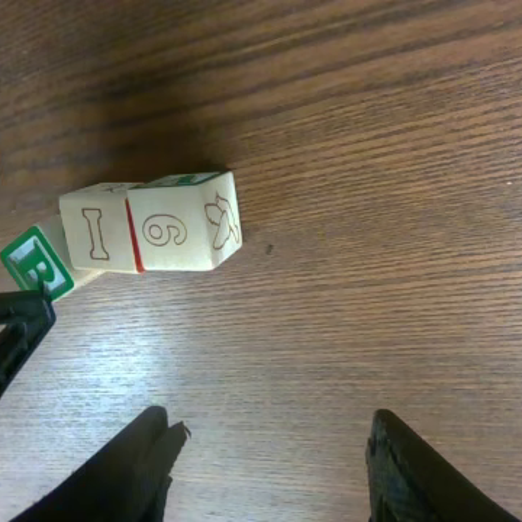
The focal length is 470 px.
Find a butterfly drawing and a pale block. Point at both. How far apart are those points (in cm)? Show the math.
Butterfly drawing: at (221, 216), depth: about 16.8 cm
Pale block: at (181, 205), depth: about 15.9 cm
Difference in the image plane: about 1.3 cm
Depth difference = 16.8 - 15.9 = 0.9 cm
Distance = sqrt(difference in the image plane^2 + depth difference^2) = sqrt(1.3^2 + 0.9^2) = 1.6 cm
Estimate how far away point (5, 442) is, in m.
0.298
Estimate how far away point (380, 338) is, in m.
0.185
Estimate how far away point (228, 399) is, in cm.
22.3
